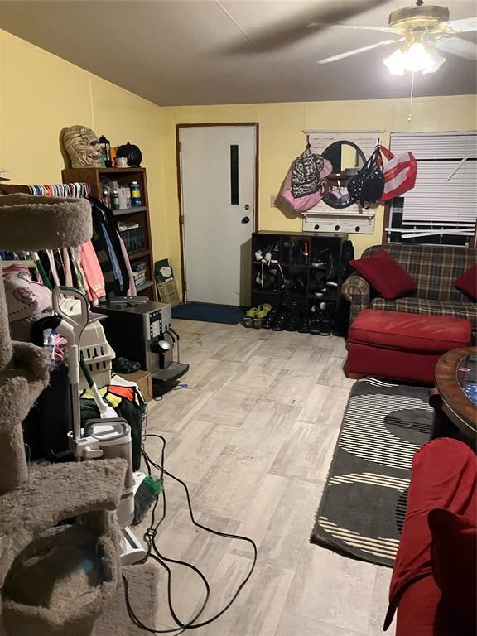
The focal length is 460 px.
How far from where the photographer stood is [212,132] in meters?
5.19

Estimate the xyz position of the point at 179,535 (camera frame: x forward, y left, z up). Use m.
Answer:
(2.07, 0.26, -0.97)

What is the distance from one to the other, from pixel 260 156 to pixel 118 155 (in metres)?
1.70

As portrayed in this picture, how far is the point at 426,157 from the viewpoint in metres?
4.62

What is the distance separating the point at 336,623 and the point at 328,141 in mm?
4382

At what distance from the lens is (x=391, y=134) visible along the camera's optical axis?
4668mm

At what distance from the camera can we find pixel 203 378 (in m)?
3.67

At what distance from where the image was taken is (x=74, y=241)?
3.94ft

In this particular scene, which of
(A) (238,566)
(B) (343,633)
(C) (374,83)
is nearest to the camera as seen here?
(B) (343,633)

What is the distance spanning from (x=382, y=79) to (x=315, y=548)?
356 centimetres

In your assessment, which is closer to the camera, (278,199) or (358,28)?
(358,28)

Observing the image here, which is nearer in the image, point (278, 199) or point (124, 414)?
point (124, 414)

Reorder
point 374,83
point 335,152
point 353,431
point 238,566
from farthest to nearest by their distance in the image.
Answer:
point 335,152 → point 374,83 → point 353,431 → point 238,566

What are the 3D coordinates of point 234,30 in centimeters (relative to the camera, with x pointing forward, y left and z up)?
(273, 2, 169)

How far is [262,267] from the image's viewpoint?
5.05m

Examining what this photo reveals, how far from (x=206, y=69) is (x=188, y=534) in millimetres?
3312

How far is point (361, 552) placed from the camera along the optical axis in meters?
1.96

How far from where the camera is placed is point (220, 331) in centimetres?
479

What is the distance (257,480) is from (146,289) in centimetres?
265

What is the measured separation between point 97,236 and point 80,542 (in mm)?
2557

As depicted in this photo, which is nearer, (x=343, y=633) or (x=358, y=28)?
(x=343, y=633)

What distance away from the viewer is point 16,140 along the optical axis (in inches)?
125

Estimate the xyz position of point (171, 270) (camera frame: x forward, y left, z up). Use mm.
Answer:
(5582, 812, 573)
